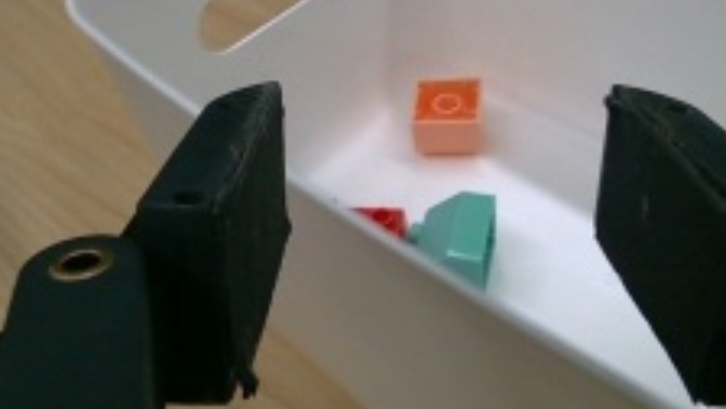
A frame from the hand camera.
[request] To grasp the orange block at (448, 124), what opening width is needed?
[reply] Roughly 3.2 cm.
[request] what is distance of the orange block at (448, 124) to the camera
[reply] Roughly 32.2 cm.
